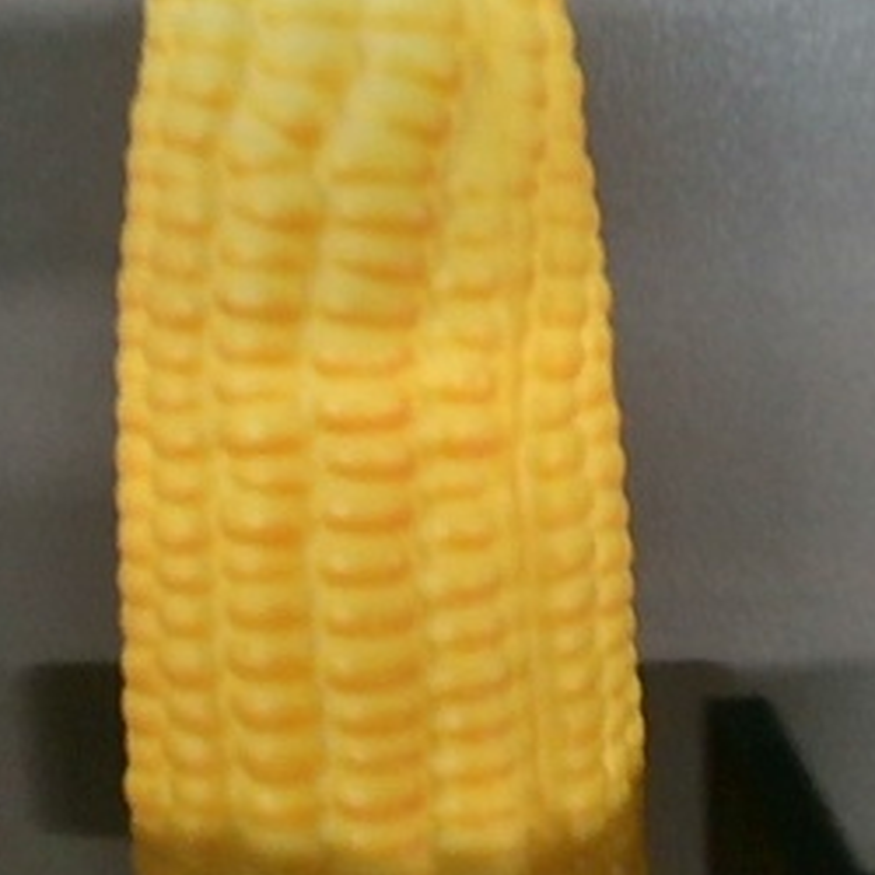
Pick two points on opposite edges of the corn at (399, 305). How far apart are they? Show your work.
Physical size ~ 4.4 cm
Opposite edges: (121, 315), (608, 299)
Size in the image = sqrt((608 - 121)**2 + (315 - 299)**2) = 487 px
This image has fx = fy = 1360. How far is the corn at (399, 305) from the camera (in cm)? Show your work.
Distance from the camera = focal length * physical size / size in the image = 1360 * 4.4 / 487 = 12.3 cm
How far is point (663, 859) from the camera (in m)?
0.15
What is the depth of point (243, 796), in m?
0.12
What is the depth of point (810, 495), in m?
0.14
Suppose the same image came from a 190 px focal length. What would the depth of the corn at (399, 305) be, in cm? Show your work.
Distance from the camera = focal length * physical size / size in the image = 190 * 4.4 / 487 = 1.7 cm
